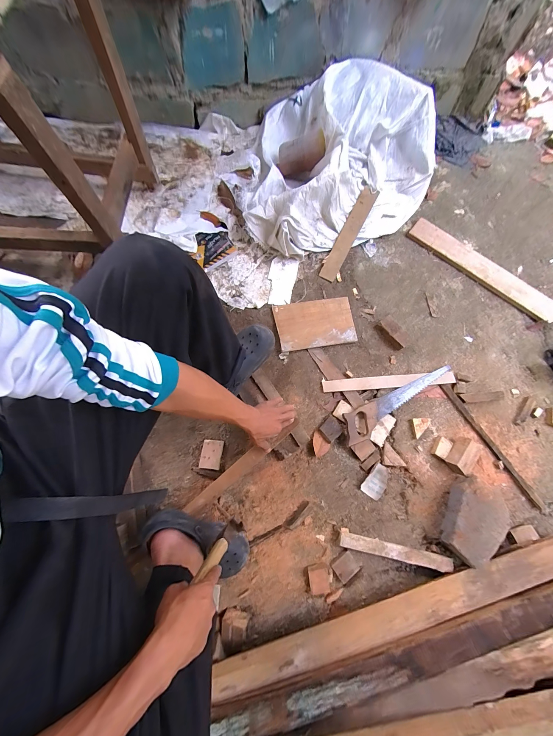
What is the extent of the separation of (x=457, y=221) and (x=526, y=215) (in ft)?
1.075

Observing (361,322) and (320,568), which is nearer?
(320,568)

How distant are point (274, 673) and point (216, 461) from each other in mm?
478

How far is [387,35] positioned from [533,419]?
1.561m

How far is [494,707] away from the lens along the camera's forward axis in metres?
0.531

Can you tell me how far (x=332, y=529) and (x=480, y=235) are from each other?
125.4 cm

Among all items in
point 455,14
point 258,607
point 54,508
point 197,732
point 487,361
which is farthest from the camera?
point 455,14

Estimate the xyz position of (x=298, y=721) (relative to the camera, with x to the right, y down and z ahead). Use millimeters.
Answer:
(45, 731, 525)

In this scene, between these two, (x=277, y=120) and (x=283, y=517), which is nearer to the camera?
(x=283, y=517)

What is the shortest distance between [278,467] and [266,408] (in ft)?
0.809

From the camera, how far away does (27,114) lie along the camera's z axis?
17.99 inches

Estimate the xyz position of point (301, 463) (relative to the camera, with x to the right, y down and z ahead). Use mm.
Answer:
(74, 285, 758)

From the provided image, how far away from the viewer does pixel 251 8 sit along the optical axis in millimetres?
902

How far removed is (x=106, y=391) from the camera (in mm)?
272

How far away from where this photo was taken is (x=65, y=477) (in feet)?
1.113

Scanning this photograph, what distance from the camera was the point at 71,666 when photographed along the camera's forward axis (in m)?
0.290

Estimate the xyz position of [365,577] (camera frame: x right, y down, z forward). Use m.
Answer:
(0.236, 0.557, 0.676)

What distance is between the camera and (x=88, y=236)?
0.784 meters

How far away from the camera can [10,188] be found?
3.103ft

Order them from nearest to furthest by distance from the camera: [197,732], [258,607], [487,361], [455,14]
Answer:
[197,732], [258,607], [487,361], [455,14]

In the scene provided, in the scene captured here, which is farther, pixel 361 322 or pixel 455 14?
pixel 455 14

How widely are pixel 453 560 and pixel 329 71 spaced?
1759mm

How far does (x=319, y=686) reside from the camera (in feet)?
1.813
